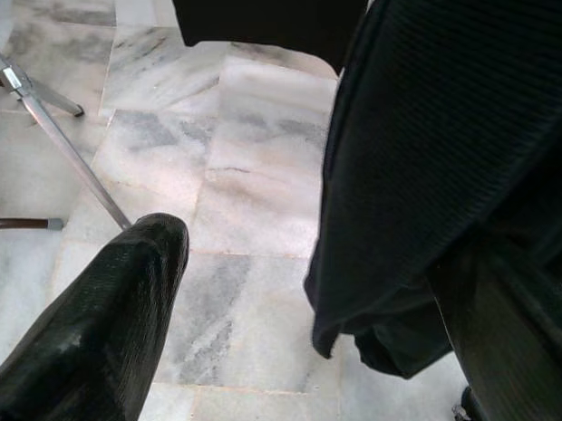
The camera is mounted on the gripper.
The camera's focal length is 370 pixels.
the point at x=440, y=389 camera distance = 64.6cm
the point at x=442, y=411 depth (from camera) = 63.1cm
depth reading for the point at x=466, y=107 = 6.4cm
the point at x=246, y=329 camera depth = 70.6cm
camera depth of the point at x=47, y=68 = 99.6cm
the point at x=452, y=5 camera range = 6.2cm
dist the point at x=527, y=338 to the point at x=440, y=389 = 69.9cm
